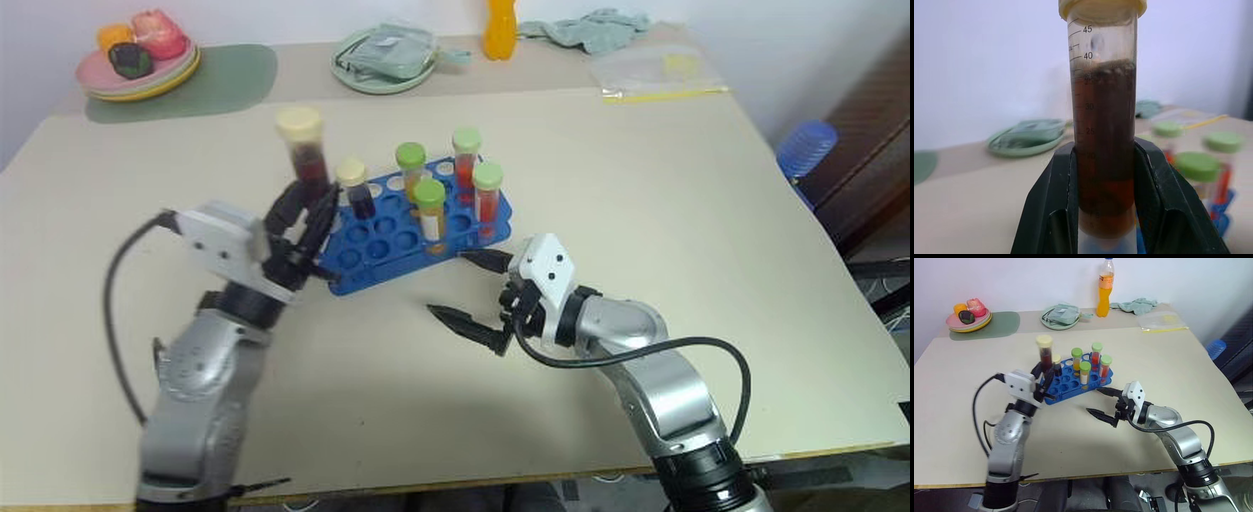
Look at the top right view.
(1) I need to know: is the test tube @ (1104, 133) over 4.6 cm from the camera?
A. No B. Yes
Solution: B
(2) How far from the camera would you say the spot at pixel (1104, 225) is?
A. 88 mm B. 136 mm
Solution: A
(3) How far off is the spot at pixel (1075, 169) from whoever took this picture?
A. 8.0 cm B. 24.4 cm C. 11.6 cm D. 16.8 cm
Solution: A
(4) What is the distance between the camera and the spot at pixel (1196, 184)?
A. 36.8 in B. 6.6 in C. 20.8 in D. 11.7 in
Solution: B
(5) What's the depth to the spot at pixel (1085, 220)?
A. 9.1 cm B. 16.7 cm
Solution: A
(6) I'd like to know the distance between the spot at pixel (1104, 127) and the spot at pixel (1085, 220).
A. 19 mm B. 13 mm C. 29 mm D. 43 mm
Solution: D
